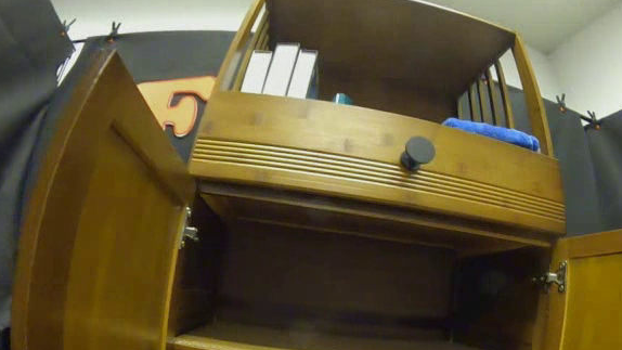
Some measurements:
Depth estimate for the spot at (314, 294), please. Answer: 0.656m
How far apart, point to point, are the spot at (183, 156) and the spot at (373, 139)? Answer: 0.519m
Order the spot at (478, 264) and the spot at (183, 156) by distance to the camera: which is closest? Answer: the spot at (478, 264)
how far away is the spot at (212, 253) from the spot at (480, 26) Answer: 0.776m
Estimate, in the real 3D scene, the distance from the spot at (314, 294) to the spot at (320, 89). Answer: 0.562m
